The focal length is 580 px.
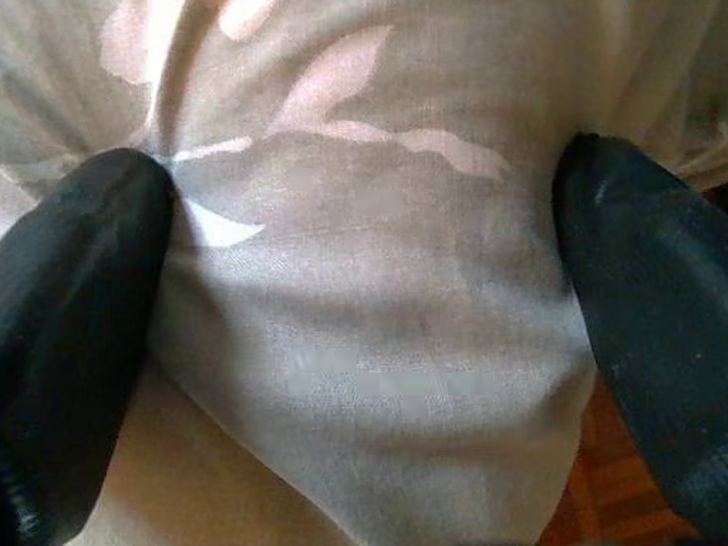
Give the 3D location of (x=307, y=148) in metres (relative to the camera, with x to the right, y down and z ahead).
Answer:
(-0.008, -0.017, 0.078)

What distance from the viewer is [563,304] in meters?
0.09

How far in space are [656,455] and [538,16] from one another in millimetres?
57

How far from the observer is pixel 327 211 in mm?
80

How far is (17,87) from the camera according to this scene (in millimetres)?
84

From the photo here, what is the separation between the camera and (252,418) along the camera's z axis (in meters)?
0.08

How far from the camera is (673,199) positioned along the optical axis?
70 mm

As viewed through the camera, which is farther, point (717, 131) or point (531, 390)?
point (717, 131)

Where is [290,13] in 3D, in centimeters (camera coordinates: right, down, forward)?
(-0.9, -3.3, 7.2)

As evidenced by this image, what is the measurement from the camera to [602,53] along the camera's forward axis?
83 millimetres

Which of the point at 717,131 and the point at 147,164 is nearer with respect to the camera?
the point at 147,164

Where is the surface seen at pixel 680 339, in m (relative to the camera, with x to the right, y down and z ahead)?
(0.036, 0.008, 0.066)

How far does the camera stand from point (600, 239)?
7.7 cm

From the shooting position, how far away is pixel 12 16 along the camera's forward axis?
8.1cm

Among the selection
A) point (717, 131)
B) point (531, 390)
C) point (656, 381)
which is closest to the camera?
point (656, 381)

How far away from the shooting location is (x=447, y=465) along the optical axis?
9.2 cm

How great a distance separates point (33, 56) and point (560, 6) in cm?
7.7

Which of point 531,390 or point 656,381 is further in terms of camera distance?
point 531,390

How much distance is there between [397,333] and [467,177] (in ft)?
0.08

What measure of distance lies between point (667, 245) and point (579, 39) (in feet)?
0.10

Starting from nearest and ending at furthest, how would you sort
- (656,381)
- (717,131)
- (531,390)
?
(656,381) < (531,390) < (717,131)

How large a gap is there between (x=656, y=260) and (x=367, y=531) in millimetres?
55
